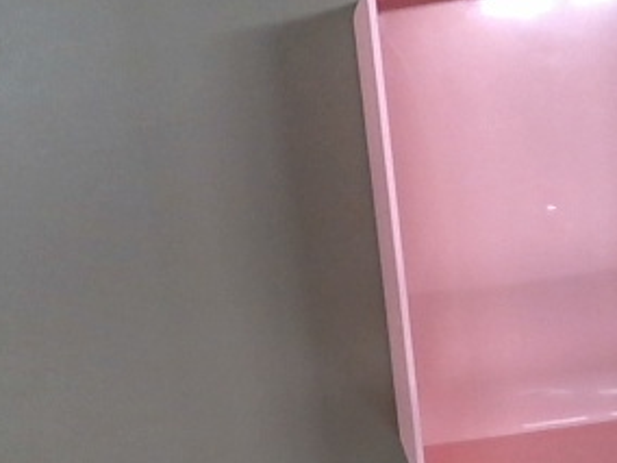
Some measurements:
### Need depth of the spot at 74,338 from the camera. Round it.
0.55 m.

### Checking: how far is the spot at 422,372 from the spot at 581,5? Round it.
0.25 m.

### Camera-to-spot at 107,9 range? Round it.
0.53 m.

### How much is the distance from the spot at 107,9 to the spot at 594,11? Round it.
0.30 m.

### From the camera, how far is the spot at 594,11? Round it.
0.56 m.

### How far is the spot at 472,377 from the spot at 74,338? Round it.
0.27 m.

